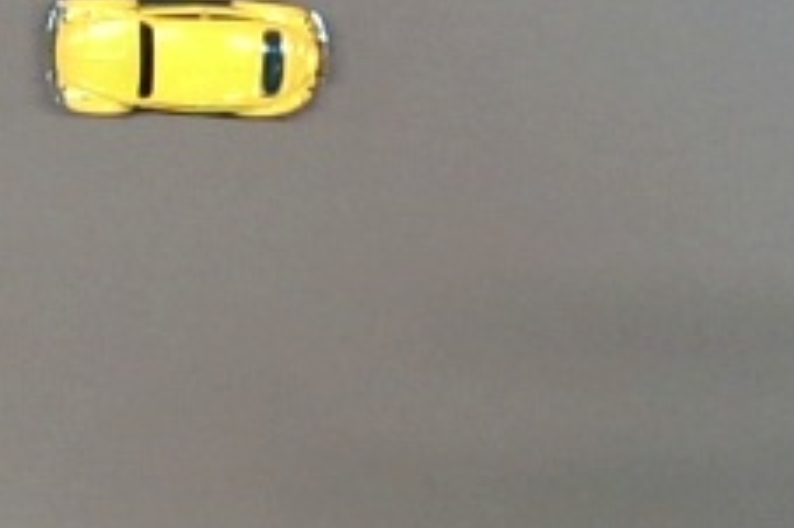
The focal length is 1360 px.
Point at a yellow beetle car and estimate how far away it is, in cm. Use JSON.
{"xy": [236, 57], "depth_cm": 53.6}
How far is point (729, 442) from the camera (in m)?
0.610
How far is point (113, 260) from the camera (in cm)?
58.1
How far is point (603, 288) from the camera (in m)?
0.591
